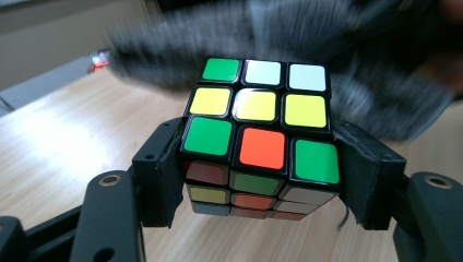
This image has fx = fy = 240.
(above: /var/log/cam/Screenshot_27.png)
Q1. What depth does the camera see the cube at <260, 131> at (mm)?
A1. 89

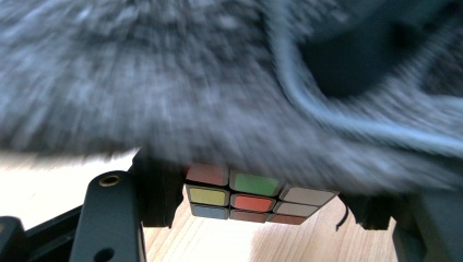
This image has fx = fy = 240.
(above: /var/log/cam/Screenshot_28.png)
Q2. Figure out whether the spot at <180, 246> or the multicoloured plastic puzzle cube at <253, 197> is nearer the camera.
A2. multicoloured plastic puzzle cube at <253, 197>

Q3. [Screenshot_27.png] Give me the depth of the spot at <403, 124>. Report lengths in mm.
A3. 143

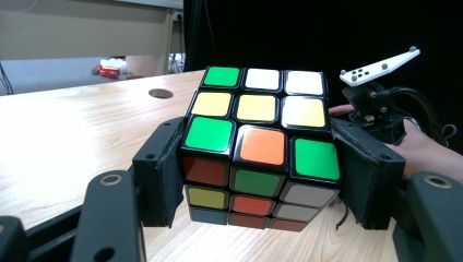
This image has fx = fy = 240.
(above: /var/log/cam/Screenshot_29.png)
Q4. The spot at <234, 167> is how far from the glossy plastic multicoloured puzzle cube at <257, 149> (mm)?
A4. 10

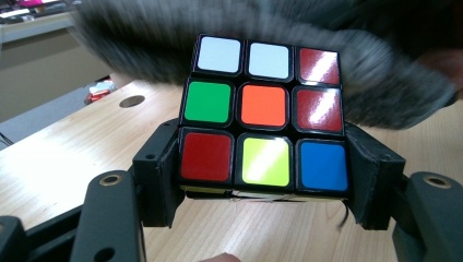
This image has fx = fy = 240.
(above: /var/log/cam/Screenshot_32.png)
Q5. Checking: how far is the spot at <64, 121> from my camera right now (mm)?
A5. 423

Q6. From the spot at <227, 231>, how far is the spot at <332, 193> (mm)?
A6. 149

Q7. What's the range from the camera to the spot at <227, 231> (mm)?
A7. 210

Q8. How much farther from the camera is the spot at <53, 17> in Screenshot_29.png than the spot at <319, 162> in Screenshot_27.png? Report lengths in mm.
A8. 1135

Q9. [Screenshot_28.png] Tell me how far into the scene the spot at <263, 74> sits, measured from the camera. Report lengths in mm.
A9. 60

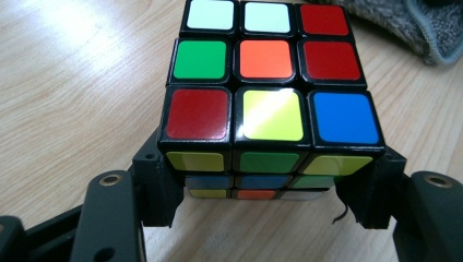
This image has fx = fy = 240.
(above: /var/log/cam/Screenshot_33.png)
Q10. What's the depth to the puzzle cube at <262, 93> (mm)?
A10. 61

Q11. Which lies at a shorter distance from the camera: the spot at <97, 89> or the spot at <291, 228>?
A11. spot at <291, 228>

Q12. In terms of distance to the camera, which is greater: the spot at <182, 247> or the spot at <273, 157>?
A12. spot at <182, 247>

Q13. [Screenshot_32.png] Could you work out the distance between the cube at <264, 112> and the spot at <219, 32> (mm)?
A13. 39

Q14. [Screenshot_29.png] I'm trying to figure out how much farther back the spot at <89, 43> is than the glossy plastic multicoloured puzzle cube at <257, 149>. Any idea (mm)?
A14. 1333

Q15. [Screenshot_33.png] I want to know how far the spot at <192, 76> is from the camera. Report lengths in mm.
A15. 64

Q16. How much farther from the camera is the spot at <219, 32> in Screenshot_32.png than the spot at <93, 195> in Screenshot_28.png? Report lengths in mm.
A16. 33

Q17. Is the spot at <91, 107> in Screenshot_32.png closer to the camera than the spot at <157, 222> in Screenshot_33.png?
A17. No.

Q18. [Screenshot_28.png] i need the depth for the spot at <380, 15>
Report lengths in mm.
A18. 54

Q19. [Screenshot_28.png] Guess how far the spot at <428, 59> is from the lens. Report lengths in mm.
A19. 59

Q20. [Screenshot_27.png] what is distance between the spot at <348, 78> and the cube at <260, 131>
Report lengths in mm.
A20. 82

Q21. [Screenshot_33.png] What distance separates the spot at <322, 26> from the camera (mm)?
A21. 70

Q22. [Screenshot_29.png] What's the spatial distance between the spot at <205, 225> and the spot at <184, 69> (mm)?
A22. 1518

